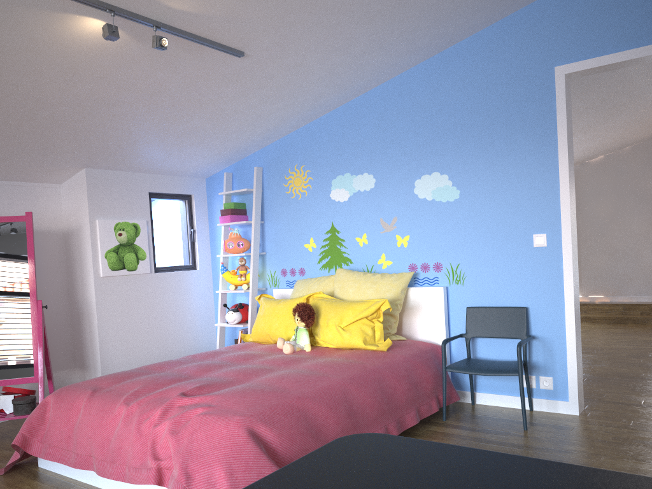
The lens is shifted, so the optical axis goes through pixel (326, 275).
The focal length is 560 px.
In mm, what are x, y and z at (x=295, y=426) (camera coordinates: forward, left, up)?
(2483, 133, -667)

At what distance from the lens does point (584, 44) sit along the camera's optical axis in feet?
10.9

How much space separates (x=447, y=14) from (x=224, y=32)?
135 cm

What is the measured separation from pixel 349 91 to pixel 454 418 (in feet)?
7.85

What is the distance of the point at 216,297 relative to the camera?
5293 mm

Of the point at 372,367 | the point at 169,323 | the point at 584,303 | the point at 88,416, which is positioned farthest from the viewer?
the point at 584,303

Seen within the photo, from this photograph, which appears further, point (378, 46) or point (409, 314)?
point (409, 314)

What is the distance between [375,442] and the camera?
101 centimetres

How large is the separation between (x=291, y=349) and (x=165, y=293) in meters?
1.77

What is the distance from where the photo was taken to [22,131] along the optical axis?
3.47m

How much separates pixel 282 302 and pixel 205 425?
5.69 feet

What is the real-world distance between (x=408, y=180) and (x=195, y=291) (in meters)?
2.25

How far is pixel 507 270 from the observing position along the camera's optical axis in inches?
144

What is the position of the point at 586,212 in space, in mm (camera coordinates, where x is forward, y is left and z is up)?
(9368, -4333, 1050)

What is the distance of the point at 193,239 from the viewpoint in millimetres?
5127

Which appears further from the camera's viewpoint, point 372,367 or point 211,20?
point 372,367

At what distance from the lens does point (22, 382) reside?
12.2 feet

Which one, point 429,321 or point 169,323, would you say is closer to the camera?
point 429,321

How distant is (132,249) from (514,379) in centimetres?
308

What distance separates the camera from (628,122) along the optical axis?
23.9 feet

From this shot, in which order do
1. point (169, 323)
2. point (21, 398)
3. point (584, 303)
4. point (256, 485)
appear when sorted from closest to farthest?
point (256, 485)
point (21, 398)
point (169, 323)
point (584, 303)

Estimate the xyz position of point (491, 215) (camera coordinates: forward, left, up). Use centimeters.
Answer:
(371, -109, 39)

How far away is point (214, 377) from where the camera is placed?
3.02 metres
